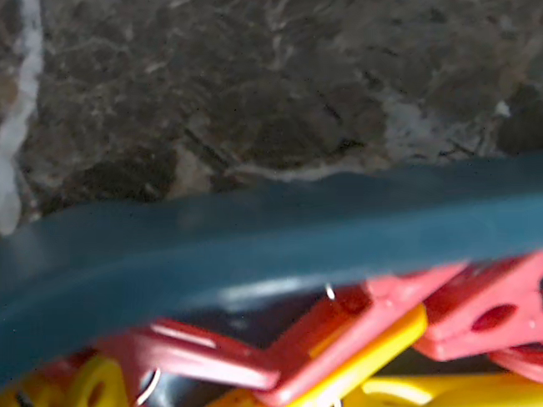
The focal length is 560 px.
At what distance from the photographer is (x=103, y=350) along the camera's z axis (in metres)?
0.102

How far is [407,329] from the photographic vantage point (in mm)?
131

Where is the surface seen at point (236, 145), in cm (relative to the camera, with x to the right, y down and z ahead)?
(-0.8, -1.2, 12.3)

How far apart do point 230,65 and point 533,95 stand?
0.254ft

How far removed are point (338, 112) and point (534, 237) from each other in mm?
43

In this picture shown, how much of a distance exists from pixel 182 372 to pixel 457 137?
0.270 ft

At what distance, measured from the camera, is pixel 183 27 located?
0.112 meters

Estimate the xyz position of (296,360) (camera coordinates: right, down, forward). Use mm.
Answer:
(3, 29, 123)

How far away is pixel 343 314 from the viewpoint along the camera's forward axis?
0.127 m

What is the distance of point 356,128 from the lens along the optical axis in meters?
0.135

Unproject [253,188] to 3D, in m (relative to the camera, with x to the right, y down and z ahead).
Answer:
(-0.005, -0.003, 0.126)

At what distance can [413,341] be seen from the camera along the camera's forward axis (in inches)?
5.26

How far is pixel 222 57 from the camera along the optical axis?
0.384 feet

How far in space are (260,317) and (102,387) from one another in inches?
1.53

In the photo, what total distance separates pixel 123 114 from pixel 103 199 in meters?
0.017

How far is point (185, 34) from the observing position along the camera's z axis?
11.2 cm

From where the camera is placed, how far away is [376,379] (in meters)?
0.137
